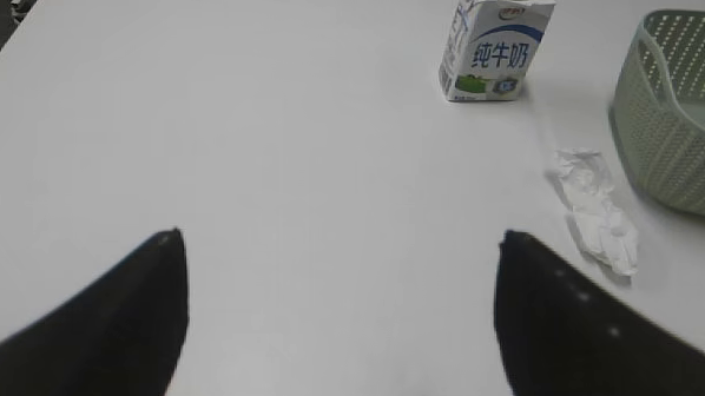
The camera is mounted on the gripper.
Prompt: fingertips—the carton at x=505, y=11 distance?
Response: 37.8 centimeters

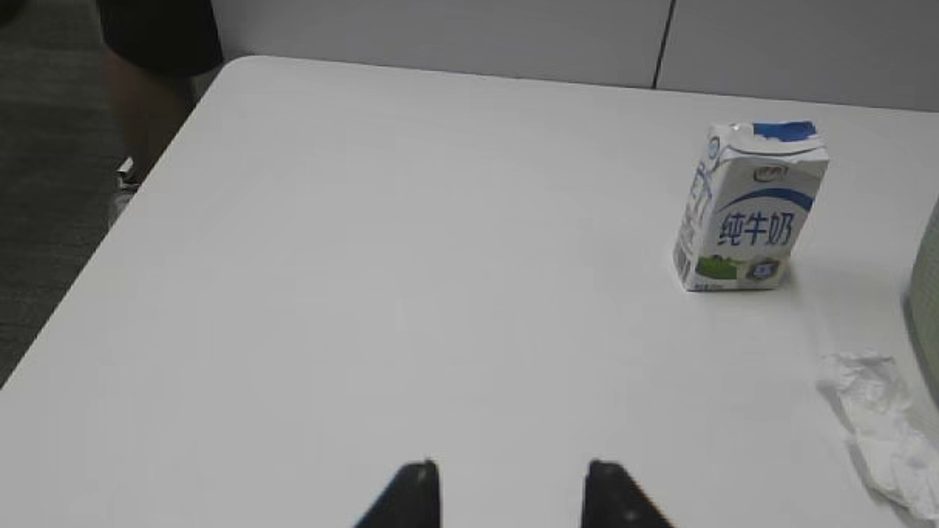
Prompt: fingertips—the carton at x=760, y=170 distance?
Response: 38.2 centimeters

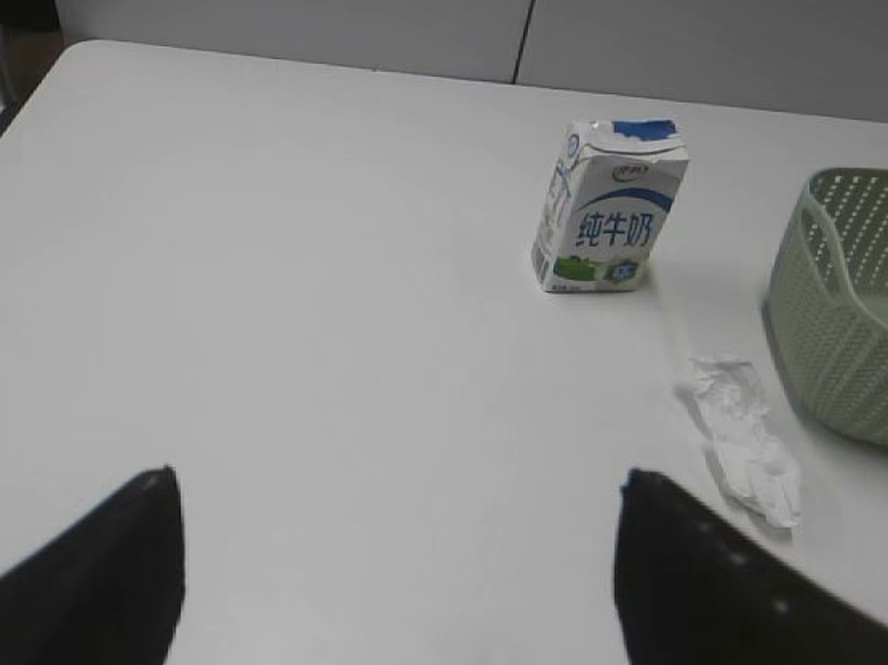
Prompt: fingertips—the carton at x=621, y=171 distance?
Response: 38.0 centimeters

